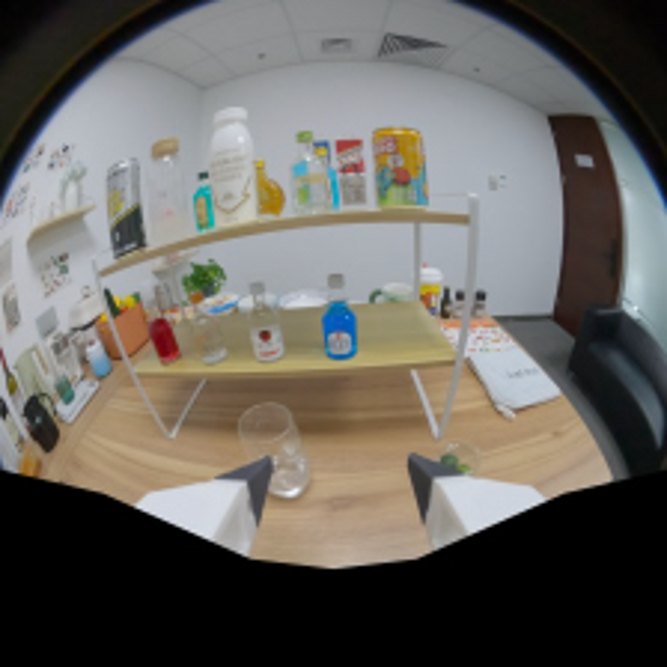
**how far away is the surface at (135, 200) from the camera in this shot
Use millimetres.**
227 mm

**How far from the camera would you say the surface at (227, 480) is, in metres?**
0.088 m

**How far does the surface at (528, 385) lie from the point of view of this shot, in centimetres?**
41.3 cm

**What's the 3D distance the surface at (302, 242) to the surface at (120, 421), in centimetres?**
183.9 cm

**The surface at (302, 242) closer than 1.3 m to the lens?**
No

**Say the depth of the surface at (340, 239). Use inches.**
77.4 in

